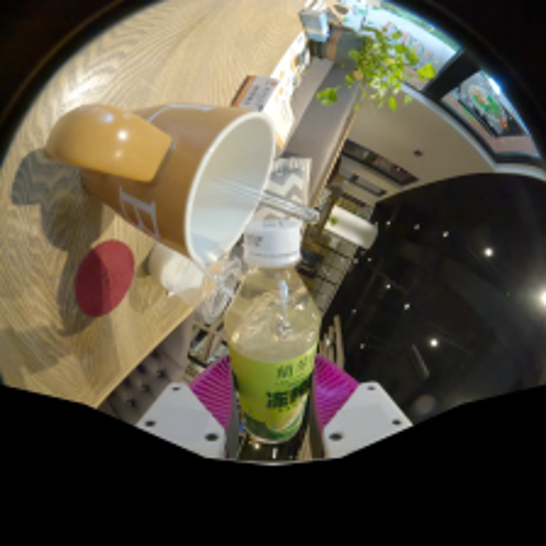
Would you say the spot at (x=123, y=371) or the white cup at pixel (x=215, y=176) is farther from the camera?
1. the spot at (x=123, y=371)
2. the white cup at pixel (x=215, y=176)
1
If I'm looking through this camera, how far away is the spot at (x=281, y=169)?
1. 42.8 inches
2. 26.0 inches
1
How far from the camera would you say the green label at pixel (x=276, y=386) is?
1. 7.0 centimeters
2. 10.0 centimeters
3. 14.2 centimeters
2
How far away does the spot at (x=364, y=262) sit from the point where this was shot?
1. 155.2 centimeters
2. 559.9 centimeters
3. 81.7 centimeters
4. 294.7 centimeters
2
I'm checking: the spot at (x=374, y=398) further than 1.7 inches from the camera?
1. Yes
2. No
1
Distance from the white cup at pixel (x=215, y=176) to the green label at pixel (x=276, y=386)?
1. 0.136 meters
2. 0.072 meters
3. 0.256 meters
1
